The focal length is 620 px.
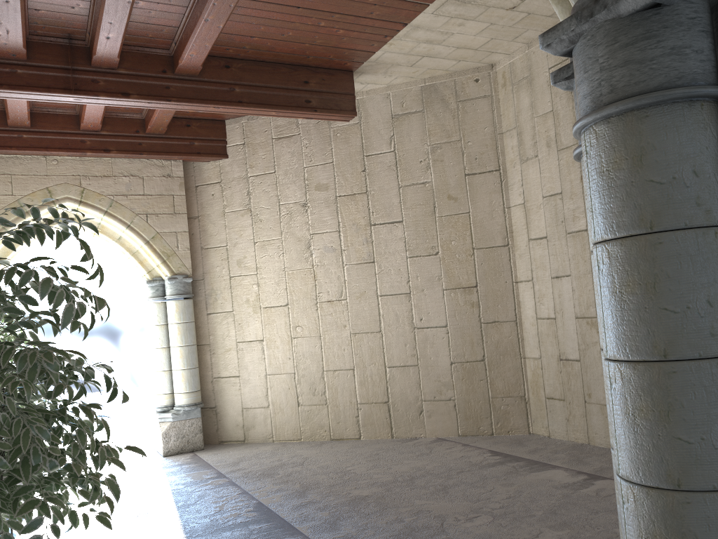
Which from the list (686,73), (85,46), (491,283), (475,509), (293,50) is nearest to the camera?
(686,73)

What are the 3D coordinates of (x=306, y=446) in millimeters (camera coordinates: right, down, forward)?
(-499, 1409, 5936)

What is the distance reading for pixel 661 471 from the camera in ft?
3.70

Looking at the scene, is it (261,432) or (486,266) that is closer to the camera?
(486,266)

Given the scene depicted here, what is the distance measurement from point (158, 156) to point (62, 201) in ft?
3.23

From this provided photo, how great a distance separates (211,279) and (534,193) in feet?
10.9

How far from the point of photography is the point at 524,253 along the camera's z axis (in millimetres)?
5443

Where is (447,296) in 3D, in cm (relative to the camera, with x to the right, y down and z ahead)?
(82, -2, 573)

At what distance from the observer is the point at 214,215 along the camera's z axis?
647 cm

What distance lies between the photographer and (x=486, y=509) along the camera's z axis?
142 inches

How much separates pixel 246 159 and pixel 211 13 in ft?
8.25

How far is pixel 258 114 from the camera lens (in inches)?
203

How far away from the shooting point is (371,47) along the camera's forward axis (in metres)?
5.00

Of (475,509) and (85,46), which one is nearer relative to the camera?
(475,509)

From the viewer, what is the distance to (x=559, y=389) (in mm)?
5186

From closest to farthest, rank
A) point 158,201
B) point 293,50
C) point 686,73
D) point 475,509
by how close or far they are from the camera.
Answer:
point 686,73 → point 475,509 → point 293,50 → point 158,201

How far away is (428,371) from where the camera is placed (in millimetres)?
5792

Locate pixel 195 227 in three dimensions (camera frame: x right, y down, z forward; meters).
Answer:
(-1.72, -0.74, 6.54)

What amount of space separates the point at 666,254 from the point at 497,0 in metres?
3.93

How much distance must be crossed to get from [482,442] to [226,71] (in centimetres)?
374

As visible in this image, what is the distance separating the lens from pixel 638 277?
3.74ft

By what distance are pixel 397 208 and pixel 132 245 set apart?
105 inches

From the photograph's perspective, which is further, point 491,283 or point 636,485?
point 491,283
